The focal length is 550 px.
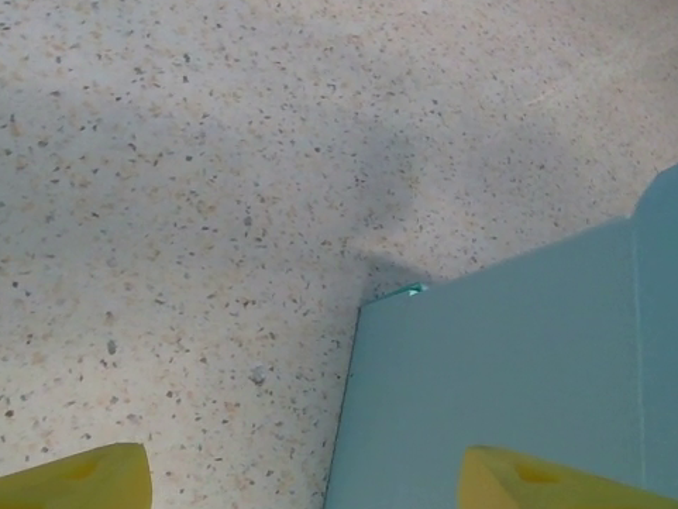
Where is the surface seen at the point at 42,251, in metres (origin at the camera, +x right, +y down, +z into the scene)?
(-0.112, -0.001, 0.198)

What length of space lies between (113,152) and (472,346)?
0.537 feet

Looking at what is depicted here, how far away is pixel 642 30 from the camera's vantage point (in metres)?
0.608

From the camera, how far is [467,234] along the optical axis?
1.139ft

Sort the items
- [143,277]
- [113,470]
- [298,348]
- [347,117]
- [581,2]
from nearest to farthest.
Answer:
1. [113,470]
2. [143,277]
3. [298,348]
4. [347,117]
5. [581,2]

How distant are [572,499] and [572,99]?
1.525ft

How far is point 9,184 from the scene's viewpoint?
198 millimetres

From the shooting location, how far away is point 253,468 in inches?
8.83

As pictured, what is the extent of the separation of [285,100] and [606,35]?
409mm

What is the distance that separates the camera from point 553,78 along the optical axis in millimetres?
466

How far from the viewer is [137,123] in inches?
9.28

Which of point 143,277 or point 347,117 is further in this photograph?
point 347,117

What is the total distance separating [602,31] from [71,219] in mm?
531

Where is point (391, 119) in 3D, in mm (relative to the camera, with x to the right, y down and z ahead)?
(31, -81, 334)

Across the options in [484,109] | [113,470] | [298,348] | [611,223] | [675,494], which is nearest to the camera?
[113,470]

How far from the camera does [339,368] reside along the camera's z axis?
26.4 cm

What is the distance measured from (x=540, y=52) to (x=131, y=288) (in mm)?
394

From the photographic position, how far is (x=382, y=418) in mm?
229

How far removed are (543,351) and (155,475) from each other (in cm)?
14.5

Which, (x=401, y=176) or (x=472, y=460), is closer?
(x=472, y=460)

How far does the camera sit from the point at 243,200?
0.844ft

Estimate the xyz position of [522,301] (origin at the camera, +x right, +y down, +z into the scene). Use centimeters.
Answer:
(6.1, 1.6, 18.8)

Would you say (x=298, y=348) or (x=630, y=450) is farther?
(x=298, y=348)
